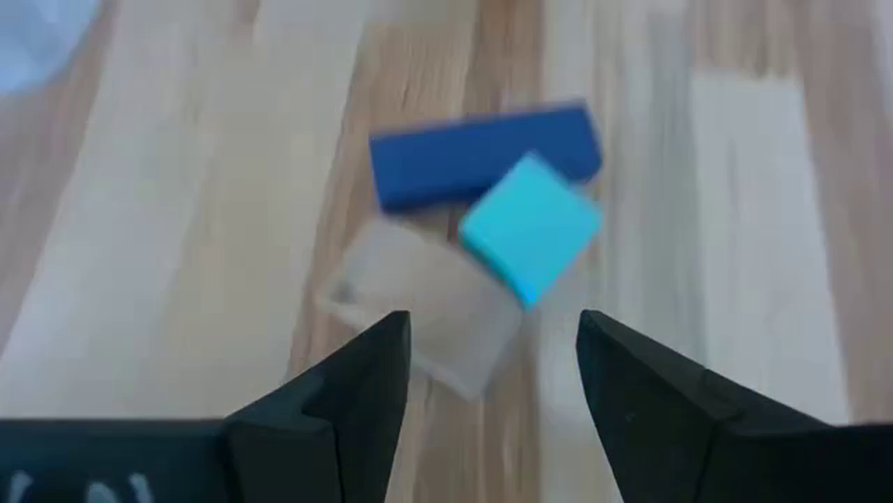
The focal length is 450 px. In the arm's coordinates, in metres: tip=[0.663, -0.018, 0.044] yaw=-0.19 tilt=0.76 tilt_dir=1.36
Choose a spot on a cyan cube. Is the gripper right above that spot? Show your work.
Cyan cube: at (532, 229)
Where the gripper would land: (480, 355)
Gap right in the picture ≈ 0.014 m
Gap up in the picture ≈ 0.033 m
Picture right, in the arm's axes = (cos(yaw), sin(yaw)) = (cos(-0.19), sin(-0.19)) = (0.982, -0.189)
Picture up, in the arm's axes = (-sin(yaw), cos(yaw)) = (0.189, 0.982)
Move = gap right × picture right + gap up × picture up = 0.014 × (0.982, -0.189) + 0.033 × (0.189, 0.982) = (0.020, 0.030) m
Goal = tip + move = (0.663, -0.018) + (0.020, 0.030) = (0.683, 0.012) m
Length of the move = √(0.020² + 0.030²) = 0.036 m
Lined up (within 0.02 m)? 0.036 ≥ 0.02, so no
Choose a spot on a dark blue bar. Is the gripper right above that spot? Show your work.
Dark blue bar: at (483, 155)
Where the gripper would land: (480, 355)
Gap right in the picture ≈ 0.002 m
Gap up in the picture ≈ 0.065 m
Picture right, in the arm's axes = (cos(yaw), sin(yaw)) = (cos(-0.19), sin(-0.19)) = (0.982, -0.189)
Picture up, in the arm's axes = (-sin(yaw), cos(yaw)) = (0.189, 0.982)
Move = gap right × picture right + gap up × picture up = 0.002 × (0.982, -0.189) + 0.065 × (0.189, 0.982) = (0.014, 0.063) m
Goal = tip + move = (0.663, -0.018) + (0.014, 0.063) = (0.677, 0.045) m
Length of the move = √(0.014² + 0.063²) = 0.065 m
Lined up (within 0.02 m)? 0.065 ≥ 0.02, so no
